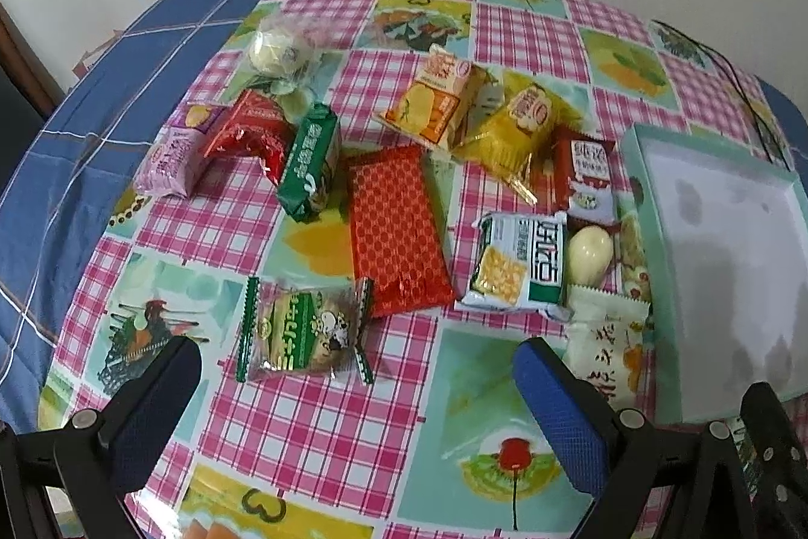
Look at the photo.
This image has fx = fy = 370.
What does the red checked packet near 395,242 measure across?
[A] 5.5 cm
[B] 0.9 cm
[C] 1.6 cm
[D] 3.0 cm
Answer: [A]
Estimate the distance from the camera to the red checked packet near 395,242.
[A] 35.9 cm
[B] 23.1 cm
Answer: [B]
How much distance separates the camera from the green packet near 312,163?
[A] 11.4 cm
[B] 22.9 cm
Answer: [B]
